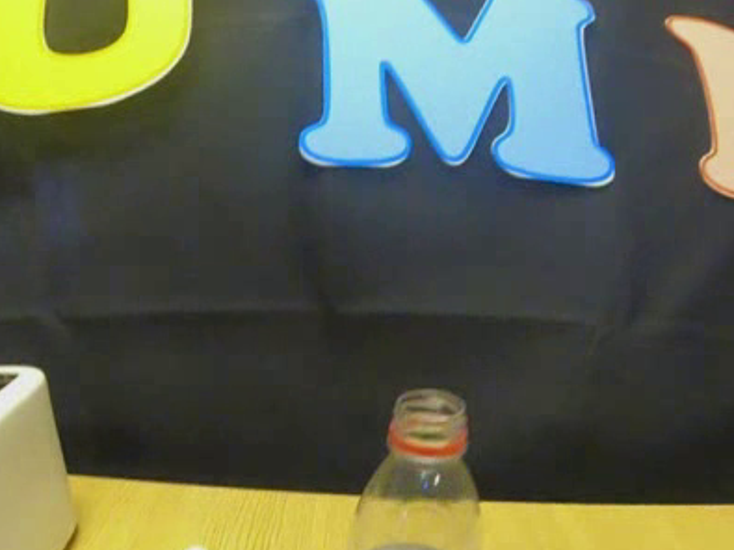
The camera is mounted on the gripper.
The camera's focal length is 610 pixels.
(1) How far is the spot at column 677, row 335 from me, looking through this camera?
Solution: About 620 mm.
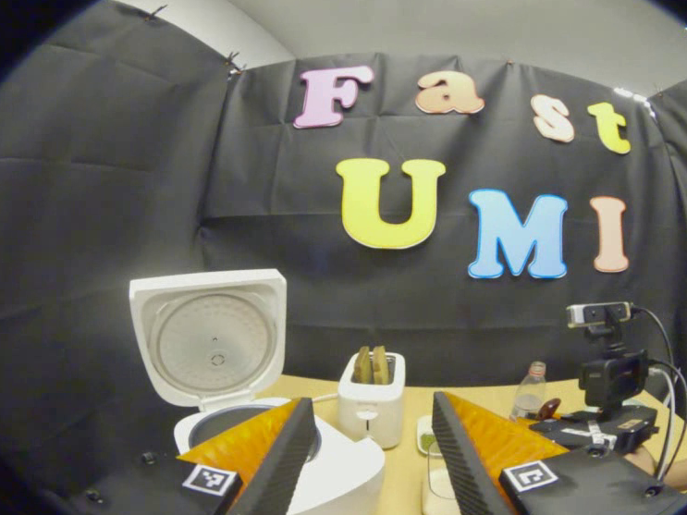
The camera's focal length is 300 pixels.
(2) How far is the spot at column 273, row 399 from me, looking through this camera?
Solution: About 447 mm.
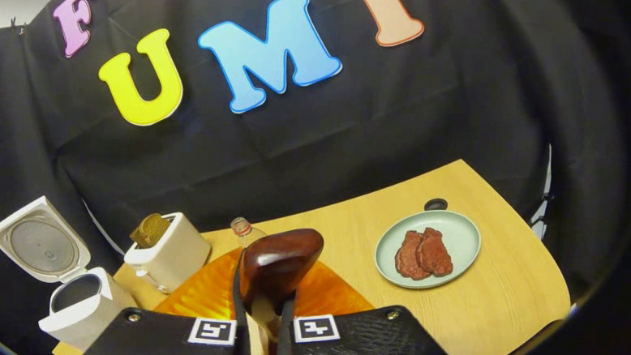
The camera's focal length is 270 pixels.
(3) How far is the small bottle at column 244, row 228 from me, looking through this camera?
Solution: About 422 mm.
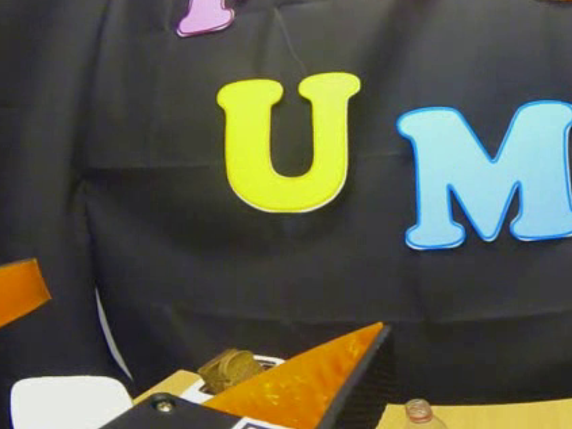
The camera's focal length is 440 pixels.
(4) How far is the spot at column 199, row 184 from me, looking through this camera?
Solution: About 1020 mm.
